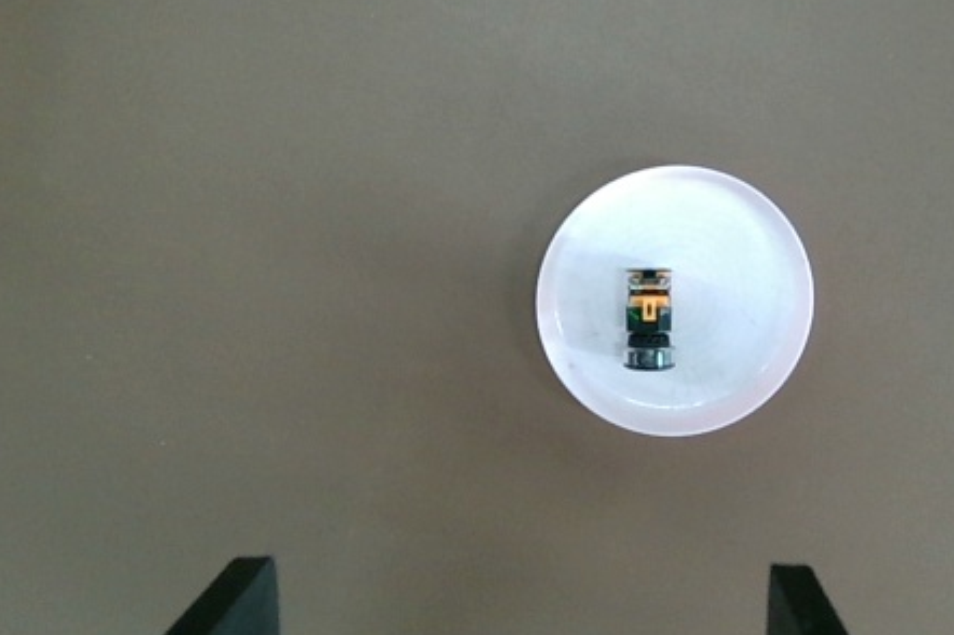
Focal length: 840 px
how to center the jaws on the plate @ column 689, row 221? left or right, up or down, how much
In millimeters, please.
Answer: 84 millimetres to the right; 52 millimetres up
